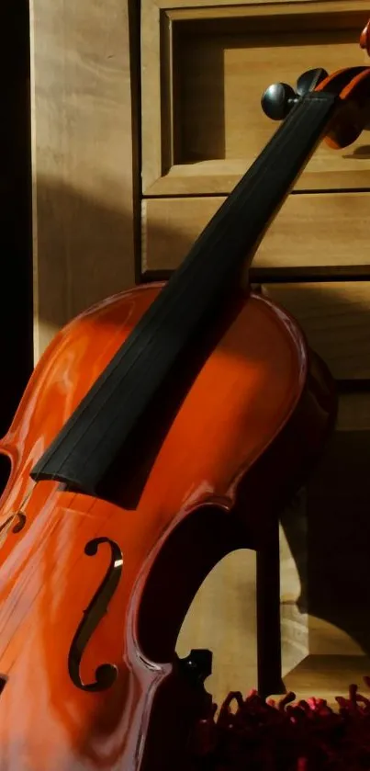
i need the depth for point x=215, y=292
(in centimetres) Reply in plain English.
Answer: Point x=215, y=292 lies at roughly 75.1 centimetres from the camera.
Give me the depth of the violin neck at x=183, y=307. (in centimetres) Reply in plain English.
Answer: Along the camera's viewing axis, the violin neck at x=183, y=307 is 74.9 centimetres out.
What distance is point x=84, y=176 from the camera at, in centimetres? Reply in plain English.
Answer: Point x=84, y=176 is at a depth of 94.7 centimetres.
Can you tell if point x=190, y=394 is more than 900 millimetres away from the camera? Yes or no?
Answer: no
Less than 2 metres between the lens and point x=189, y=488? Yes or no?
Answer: yes
